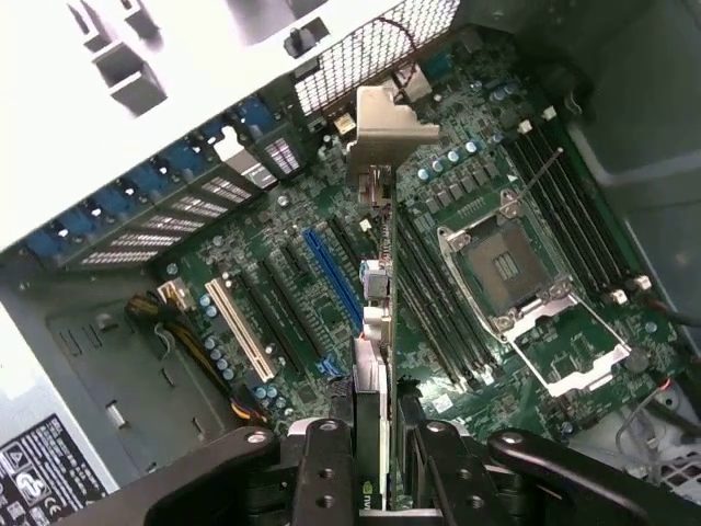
Prompt: Distance from pixel (219, 125) to the thin black gpu located at (374, 362)? A rough figure will do. Don't use digits.
Response: fourteen centimetres

Prompt: Order pixel (146, 419) and pixel (138, 86) by distance to the camera: which is closest?
Response: pixel (146, 419)

Prompt: Depth order question: does pixel (117, 139) come after the thin black gpu located at (374, 362) going away from the camera? Answer yes or no.
Response: yes

Prompt: Estimate the real-world distance between pixel (45, 214) and pixel (146, 419). A rough figure will do. Don't use digits.
Response: twelve centimetres

Prompt: Quick sanity check: pixel (23, 328) more than 8 centimetres out from the camera? Answer yes or no.
Response: yes

Prompt: Need depth of pixel (219, 125) from the camera. A rough figure will do. Don't use digits.
Response: twenty-one centimetres

Prompt: does pixel (607, 322) sit closer to the lens than pixel (45, 214) does
Answer yes or no.
Response: no

Prompt: how far between pixel (23, 328) and pixel (138, 86)
A rough figure will do. Don't use digits.
Response: twenty centimetres

